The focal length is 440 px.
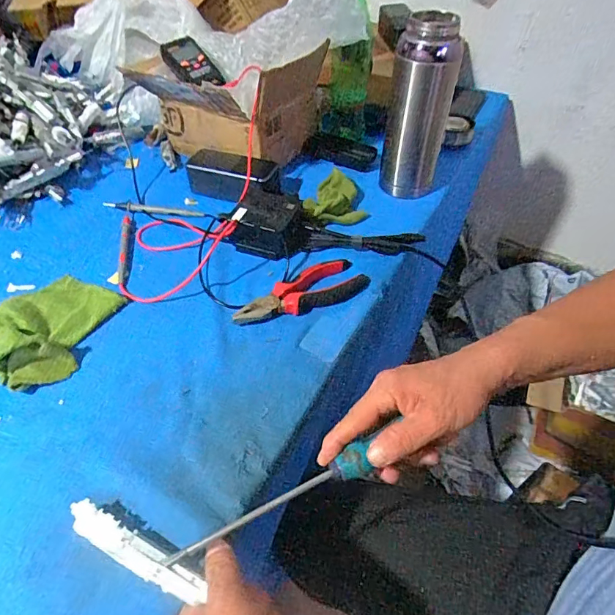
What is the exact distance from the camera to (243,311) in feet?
1.56

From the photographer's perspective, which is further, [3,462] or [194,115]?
[194,115]

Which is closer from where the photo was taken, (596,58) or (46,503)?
(46,503)

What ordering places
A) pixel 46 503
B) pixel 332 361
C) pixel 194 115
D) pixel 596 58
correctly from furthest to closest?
pixel 596 58, pixel 194 115, pixel 332 361, pixel 46 503

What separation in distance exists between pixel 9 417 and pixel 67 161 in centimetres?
39.8

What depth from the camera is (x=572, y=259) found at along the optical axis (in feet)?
3.41

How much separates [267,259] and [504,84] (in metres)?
0.79

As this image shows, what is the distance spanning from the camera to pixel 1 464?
0.38 metres

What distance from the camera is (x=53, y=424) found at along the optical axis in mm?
406

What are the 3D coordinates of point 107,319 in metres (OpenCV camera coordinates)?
(-0.223, 0.014, 0.490)

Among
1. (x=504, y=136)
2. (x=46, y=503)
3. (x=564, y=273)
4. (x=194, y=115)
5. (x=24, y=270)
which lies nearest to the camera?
(x=46, y=503)

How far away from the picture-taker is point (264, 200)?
54.9 cm

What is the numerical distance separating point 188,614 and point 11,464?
0.682ft

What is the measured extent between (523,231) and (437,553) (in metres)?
0.78

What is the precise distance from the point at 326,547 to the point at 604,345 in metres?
0.39

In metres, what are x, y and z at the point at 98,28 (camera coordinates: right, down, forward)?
(-0.359, -0.479, 0.757)

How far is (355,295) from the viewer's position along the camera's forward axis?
508 millimetres

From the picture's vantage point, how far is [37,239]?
0.59 meters

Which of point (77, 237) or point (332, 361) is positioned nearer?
point (332, 361)

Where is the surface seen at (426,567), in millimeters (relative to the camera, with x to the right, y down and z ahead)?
(143, 312, 526)

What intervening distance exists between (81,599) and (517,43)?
1.09 meters

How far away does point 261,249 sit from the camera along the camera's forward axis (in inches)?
22.08

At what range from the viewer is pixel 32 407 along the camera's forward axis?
0.42 meters
